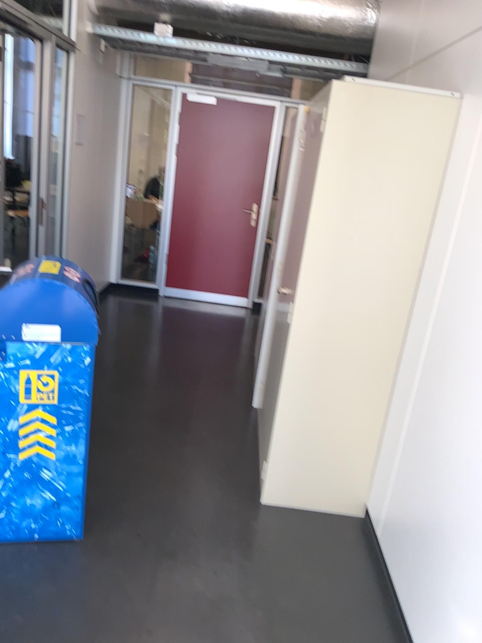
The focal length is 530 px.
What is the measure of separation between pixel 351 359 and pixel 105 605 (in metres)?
1.37

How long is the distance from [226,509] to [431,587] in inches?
40.5

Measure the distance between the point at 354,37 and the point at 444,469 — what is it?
3.38 m

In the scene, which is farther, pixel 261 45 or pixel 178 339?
pixel 178 339

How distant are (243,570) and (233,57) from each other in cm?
363

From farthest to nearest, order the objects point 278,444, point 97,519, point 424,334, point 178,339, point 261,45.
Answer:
point 178,339 > point 261,45 > point 278,444 > point 97,519 > point 424,334

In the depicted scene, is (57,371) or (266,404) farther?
(266,404)

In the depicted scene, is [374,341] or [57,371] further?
[374,341]

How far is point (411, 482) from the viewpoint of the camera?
201cm

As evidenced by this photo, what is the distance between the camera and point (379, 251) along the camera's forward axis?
2.24 m

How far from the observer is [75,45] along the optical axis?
380cm

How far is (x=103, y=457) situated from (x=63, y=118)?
2428 millimetres

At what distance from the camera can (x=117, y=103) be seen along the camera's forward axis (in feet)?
15.6

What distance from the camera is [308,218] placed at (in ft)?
7.25

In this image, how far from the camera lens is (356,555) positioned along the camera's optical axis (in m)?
2.32

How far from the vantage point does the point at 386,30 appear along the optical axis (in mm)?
3336

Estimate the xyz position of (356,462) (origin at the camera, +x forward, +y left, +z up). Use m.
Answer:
(2.53, -0.54, -0.67)

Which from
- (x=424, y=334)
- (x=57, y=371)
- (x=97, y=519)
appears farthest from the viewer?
(x=97, y=519)

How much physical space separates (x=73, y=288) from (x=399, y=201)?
4.35 ft

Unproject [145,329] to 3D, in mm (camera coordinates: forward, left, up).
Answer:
(4723, 852, -83)

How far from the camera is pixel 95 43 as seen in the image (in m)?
4.18

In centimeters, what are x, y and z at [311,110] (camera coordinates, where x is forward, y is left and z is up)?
(238, -31, 93)

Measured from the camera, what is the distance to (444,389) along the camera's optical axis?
5.98ft
